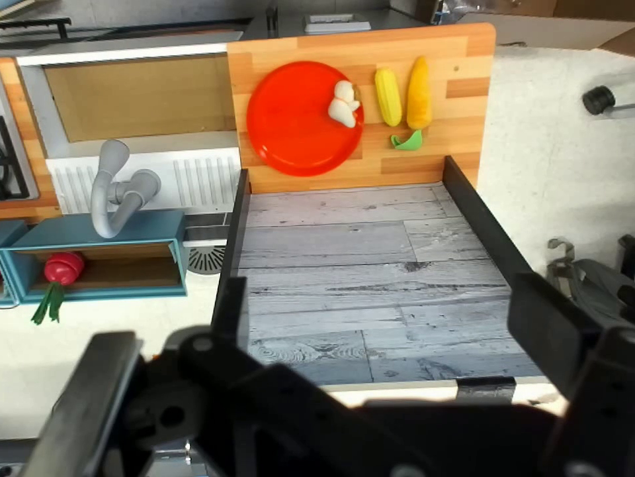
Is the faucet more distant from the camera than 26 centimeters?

yes

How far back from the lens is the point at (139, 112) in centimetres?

84.9 centimeters

